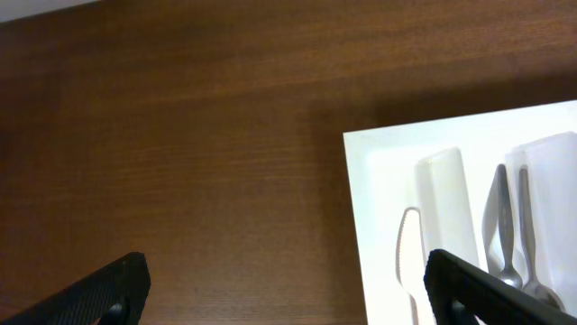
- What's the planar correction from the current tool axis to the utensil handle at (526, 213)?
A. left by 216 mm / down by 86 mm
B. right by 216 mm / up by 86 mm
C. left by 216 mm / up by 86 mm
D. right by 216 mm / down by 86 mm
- D
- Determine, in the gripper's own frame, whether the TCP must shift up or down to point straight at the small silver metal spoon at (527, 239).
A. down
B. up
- A
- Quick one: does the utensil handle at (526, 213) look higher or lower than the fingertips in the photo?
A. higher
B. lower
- A
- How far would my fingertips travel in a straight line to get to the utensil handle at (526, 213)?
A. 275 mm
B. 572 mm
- A
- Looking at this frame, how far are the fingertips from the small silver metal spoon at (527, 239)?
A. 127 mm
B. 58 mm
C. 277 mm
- C
